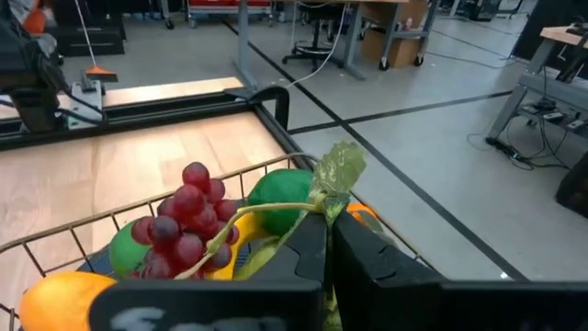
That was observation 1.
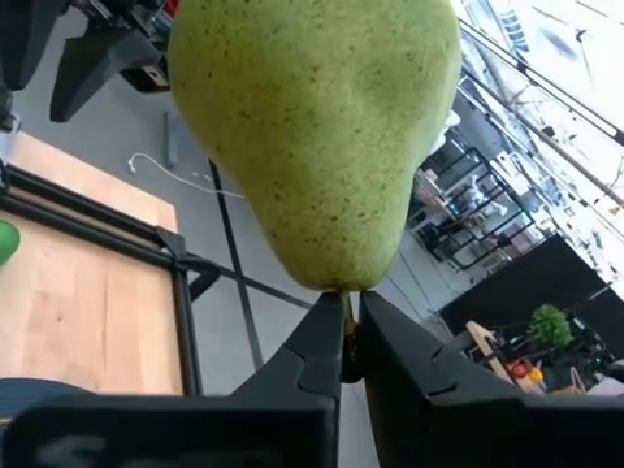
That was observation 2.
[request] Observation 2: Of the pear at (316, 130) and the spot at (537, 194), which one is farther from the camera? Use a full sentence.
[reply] Between the spot at (537, 194) and the pear at (316, 130), the greater distance from the camera belongs to the spot at (537, 194).
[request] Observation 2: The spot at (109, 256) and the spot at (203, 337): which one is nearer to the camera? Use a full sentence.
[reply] From the camera's viewpoint, the closer of the spot at (109, 256) and the spot at (203, 337) is the spot at (109, 256).
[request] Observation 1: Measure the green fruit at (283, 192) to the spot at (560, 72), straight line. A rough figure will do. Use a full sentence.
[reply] Between the green fruit at (283, 192) and the spot at (560, 72), the distance is 9ft.
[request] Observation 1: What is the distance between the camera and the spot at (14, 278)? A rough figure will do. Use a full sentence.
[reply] From where the picture was taken, the spot at (14, 278) is about 1ft away.
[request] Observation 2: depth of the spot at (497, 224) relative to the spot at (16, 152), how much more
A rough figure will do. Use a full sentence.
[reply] Seen from the camera, the spot at (497, 224) lies further off than the spot at (16, 152) by about 14ft.
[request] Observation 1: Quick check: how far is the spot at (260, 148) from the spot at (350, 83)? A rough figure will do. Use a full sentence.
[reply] The spot at (260, 148) and the spot at (350, 83) sit about 9ft from each other.
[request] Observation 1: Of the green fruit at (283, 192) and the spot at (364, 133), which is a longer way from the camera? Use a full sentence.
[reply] Comparing the spot at (364, 133) and the green fruit at (283, 192), the more distant object is the spot at (364, 133).
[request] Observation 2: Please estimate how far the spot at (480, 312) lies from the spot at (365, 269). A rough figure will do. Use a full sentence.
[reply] Taking depth into account, the spot at (480, 312) and the spot at (365, 269) are 16ft apart.
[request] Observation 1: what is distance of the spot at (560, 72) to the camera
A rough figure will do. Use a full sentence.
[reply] The camera depth at the spot at (560, 72) is 7ft.
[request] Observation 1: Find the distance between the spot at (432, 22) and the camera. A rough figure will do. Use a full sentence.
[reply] The spot at (432, 22) lies at roughly 11ft from the camera.
